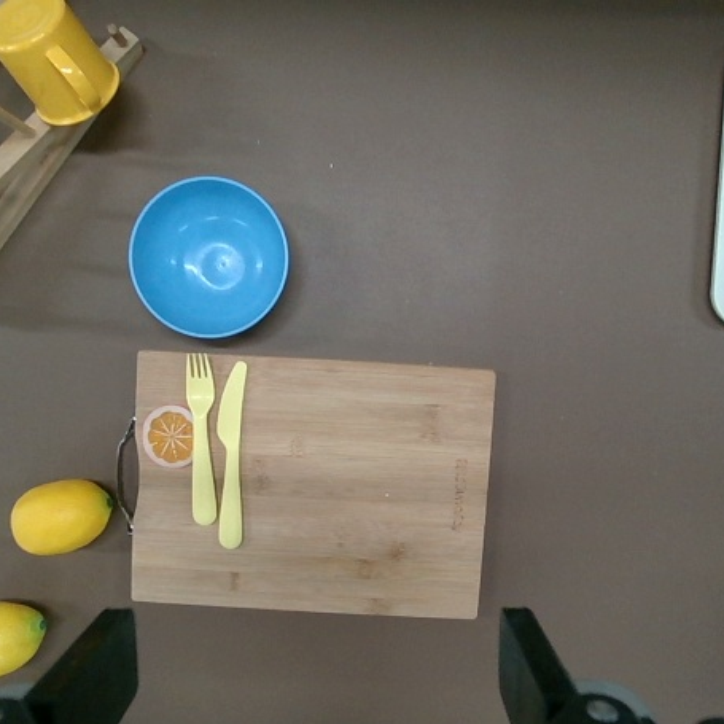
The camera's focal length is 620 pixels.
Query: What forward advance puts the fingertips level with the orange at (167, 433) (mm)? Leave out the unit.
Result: 400
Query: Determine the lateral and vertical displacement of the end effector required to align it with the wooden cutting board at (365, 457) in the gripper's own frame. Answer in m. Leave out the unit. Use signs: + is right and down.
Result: 0.016, 0.037
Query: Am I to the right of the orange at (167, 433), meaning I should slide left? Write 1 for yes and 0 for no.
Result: 1
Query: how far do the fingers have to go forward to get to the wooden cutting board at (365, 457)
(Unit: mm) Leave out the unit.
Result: 406
